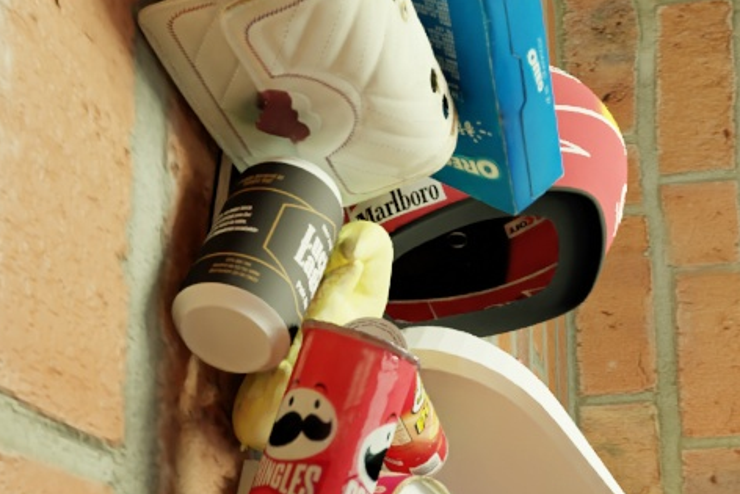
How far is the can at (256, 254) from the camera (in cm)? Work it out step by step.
Edge pixels: (304, 165), (210, 367)
Physical size across the line of sight ≈ 13.2 cm
Size in the image = √((304 - 210)² + (367 - 165)²) = 223 px
Focal length ≈ 1440 px
Depth = focal length × physical size / size in the image = 1440 × 13.2 / 223 = 85.2 cm
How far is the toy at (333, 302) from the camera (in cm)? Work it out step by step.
Edge pixels: (384, 229), (243, 449)
Physical size across the line of sight ≈ 17.0 cm
Size in the image = √((384 - 243)² + (449 - 229)²) = 261 px
Depth = focal length × physical size / size in the image = 1440 × 17.0 / 261 = 93.8 cm
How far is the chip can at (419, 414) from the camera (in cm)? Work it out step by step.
Edge pixels: (377, 318), (421, 475)
Physical size across the line of sight ≈ 11.0 cm
Size in the image = √((421 - 377)² + (475 - 318)²) = 163 px
Depth = focal length × physical size / size in the image = 1440 × 11.0 / 163 = 97.2 cm
